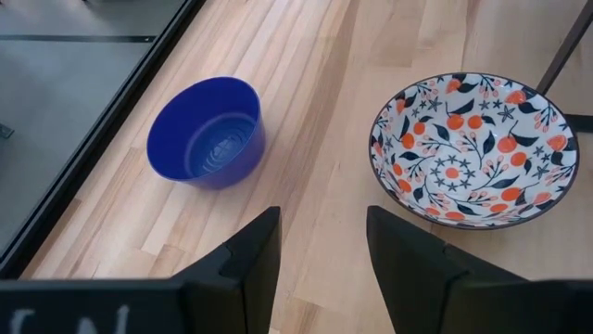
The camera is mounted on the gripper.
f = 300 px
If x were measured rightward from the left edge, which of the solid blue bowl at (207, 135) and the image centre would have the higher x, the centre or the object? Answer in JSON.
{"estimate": "the centre"}
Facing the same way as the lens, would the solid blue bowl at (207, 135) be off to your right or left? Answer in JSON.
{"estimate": "left"}
